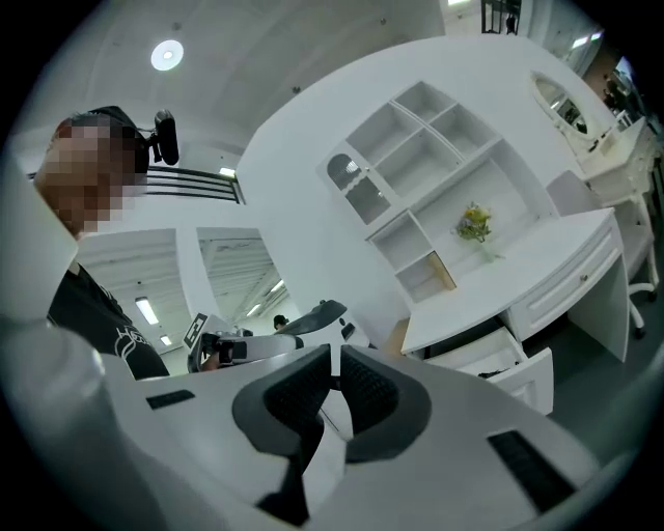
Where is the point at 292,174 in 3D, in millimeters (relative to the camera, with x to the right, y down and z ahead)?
(-463, -1006, 1551)

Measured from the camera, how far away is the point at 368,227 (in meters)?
0.913

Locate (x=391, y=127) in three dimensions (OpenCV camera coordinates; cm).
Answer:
(44.2, -106.9, 92.8)

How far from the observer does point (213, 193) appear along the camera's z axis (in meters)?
1.963

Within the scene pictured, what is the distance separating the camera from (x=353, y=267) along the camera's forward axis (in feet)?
4.230

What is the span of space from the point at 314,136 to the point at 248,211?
4.552 ft

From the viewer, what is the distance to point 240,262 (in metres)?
2.812

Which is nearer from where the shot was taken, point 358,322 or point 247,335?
point 247,335

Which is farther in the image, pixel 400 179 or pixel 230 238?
pixel 230 238

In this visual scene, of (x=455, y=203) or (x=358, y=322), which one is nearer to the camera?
(x=455, y=203)

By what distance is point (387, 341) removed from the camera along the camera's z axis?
2.921ft

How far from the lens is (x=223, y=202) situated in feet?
5.933

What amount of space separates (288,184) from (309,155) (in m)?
0.390

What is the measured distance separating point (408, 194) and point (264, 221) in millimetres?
1723

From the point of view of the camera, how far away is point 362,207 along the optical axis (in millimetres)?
923

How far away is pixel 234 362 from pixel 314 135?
1881mm

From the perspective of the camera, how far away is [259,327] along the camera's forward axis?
535.0cm
